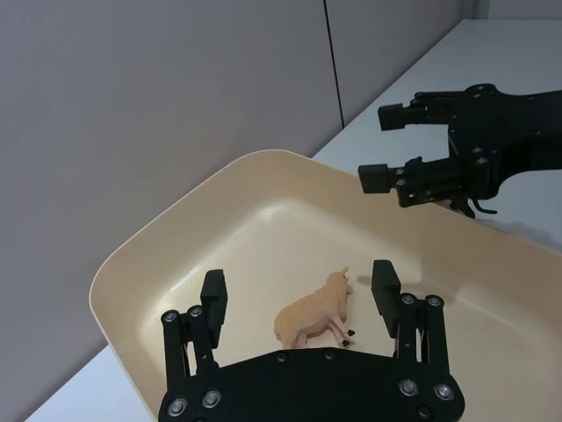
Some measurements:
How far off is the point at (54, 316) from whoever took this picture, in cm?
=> 30.3 centimetres
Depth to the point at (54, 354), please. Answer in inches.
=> 12.3 inches
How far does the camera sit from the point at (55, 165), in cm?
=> 26.3 centimetres
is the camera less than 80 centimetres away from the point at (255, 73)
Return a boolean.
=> true
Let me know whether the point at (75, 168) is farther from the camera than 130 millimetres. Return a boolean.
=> true
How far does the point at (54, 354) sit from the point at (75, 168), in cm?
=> 17.6 centimetres
